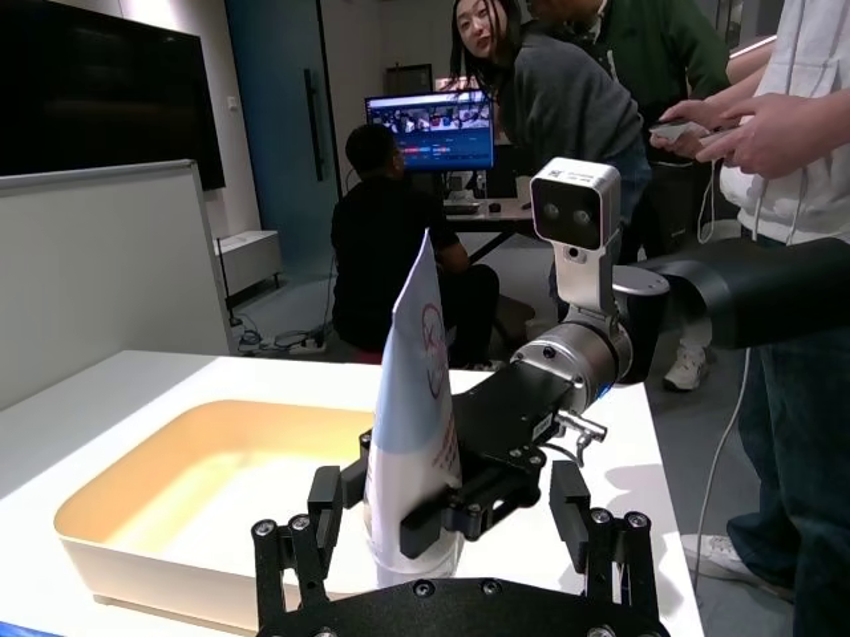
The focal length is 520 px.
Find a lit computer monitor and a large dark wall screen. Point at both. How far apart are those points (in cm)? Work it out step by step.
Lit computer monitor: at (428, 130), depth ≈ 233.1 cm
Large dark wall screen: at (93, 86), depth ≈ 253.6 cm
Offset in the image plane ≈ 166.7 cm
Depth offset = 253.6 - 233.1 = 20.5 cm
Total distance = √(offset in the image plane² + depth offset²) = √(166.7² + 20.5²) = 168.0 cm
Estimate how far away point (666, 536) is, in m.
0.488
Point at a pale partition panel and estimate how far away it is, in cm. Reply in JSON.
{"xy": [108, 266], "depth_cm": 98.3}
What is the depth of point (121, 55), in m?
2.667
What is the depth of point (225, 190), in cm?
358.8
